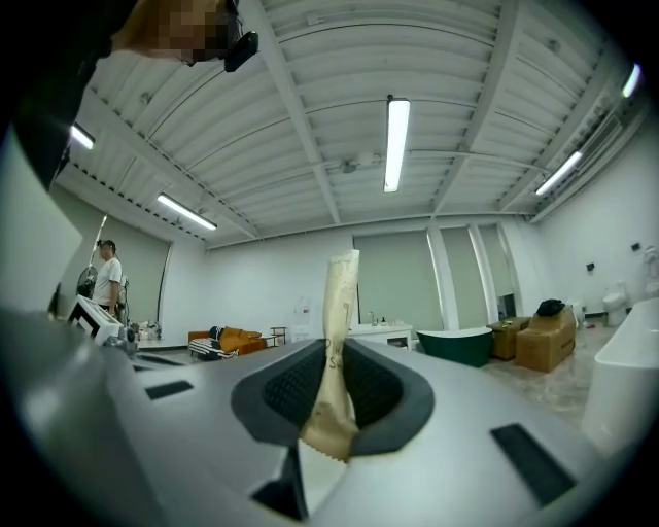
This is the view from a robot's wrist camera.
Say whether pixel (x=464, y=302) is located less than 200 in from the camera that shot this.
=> yes
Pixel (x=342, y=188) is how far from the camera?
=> I'd estimate 239.4 cm.
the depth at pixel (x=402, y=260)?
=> Its depth is about 296.2 cm.
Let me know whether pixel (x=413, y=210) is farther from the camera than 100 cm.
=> yes
